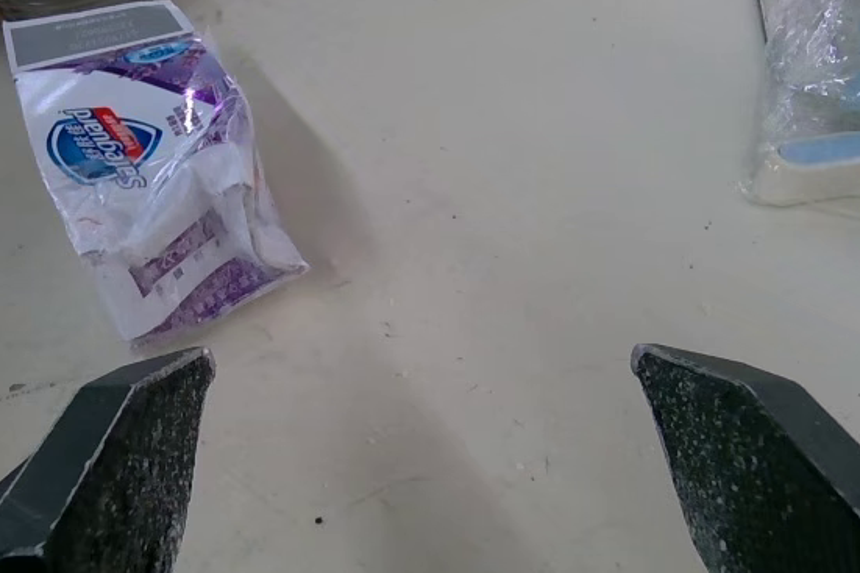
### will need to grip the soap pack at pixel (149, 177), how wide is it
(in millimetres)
Approx. 56 millimetres.

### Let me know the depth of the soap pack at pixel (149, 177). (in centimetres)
Approx. 16 centimetres.

